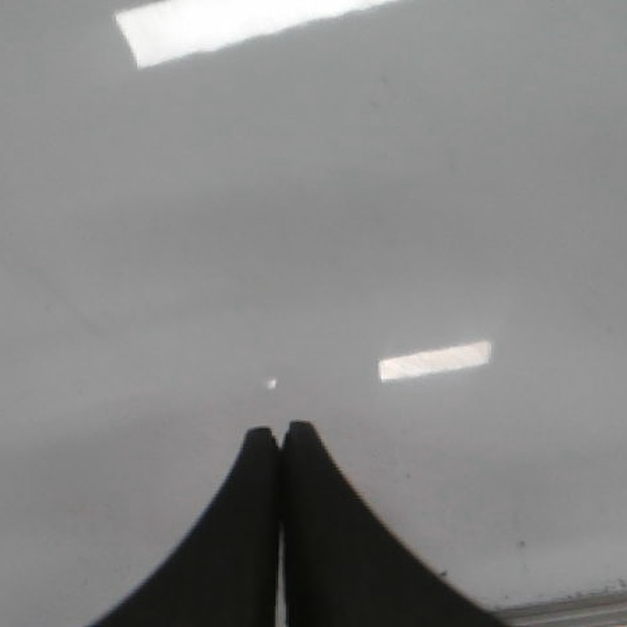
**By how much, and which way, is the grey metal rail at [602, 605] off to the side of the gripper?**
In the left-right direction, the grey metal rail at [602, 605] is displaced from the claw by 9 cm right.

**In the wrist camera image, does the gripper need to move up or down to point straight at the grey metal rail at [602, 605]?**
To point straight at the grey metal rail at [602, 605], the robot's hand shifts in its camera picture down.

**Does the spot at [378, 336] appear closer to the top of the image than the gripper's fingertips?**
Yes.

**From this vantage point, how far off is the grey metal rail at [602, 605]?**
Measured from the camera, the grey metal rail at [602, 605] is 18 cm away.

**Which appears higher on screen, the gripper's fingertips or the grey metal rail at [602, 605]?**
The gripper's fingertips are higher in the camera image.

